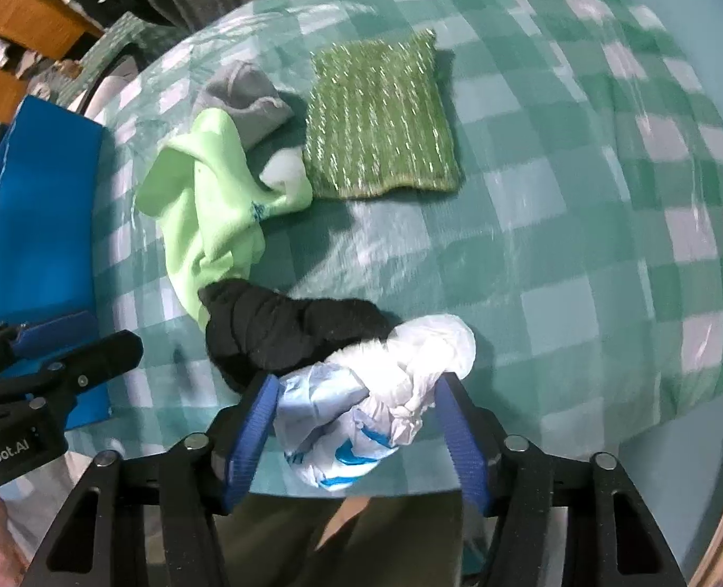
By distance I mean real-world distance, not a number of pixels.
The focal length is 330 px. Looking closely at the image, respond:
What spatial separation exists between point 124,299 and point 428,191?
0.230 metres

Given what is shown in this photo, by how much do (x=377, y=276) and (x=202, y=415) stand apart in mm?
141

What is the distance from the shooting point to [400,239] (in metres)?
0.153

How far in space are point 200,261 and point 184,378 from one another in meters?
0.080

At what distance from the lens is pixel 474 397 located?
0.460 ft

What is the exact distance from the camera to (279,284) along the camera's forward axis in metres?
0.169

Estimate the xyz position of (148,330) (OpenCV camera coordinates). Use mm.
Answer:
(-152, 26, 196)

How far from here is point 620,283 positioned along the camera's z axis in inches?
4.78

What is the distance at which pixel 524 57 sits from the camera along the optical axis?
0.136 meters

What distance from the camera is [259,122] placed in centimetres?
15.0

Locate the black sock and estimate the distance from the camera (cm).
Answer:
(283, 330), 13.1 cm

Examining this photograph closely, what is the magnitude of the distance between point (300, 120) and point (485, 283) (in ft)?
0.450

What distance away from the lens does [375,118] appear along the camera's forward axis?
5.78 inches

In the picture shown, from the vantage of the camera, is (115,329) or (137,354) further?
(115,329)

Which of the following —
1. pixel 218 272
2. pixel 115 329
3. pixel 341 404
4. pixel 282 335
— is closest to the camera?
pixel 341 404

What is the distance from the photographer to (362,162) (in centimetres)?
15.0

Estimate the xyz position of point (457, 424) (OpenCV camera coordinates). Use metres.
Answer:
(0.029, 0.040, 0.090)

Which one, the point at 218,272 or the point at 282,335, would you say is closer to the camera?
the point at 282,335

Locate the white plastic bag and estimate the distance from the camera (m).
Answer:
[368,405], 0.111 m
